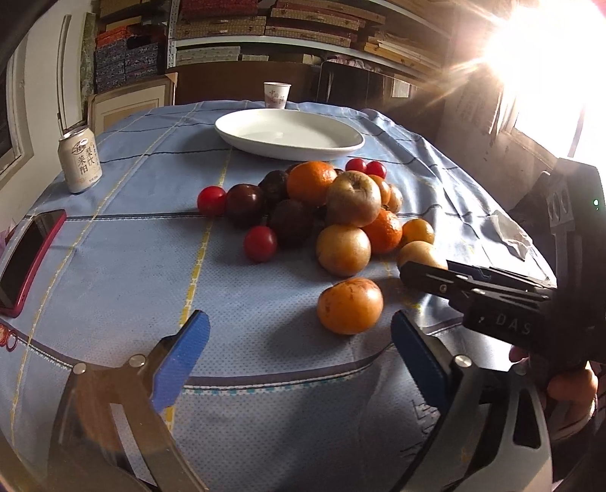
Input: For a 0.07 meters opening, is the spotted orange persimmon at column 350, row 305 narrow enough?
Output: Yes.
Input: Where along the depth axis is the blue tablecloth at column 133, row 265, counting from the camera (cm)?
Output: Approximately 15.6 centimeters.
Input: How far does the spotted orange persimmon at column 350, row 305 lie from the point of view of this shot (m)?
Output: Approximately 0.117 meters.
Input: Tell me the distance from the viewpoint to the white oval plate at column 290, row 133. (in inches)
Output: Approximately 15.9 inches.
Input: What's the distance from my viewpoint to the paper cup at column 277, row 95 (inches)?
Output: Approximately 20.1 inches.
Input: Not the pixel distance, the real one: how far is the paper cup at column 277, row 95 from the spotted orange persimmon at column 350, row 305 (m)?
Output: Approximately 0.590 meters.
